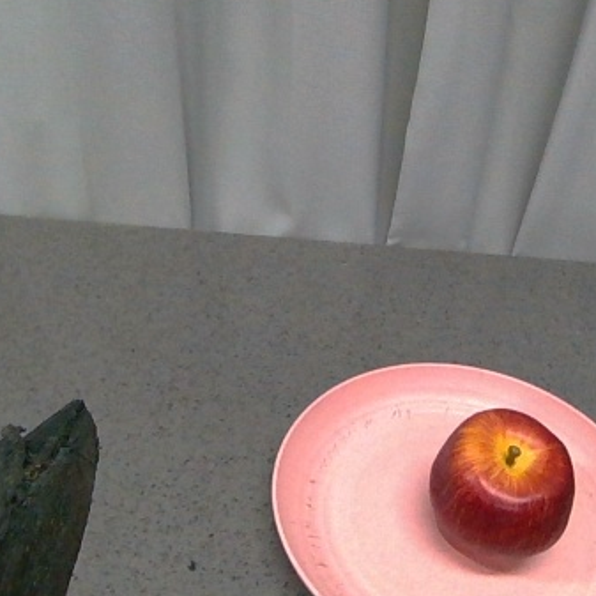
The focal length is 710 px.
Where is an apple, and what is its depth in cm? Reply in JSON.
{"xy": [501, 480], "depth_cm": 36.9}
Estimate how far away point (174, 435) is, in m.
0.486
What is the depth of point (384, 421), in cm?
49.0
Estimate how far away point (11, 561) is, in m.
0.076
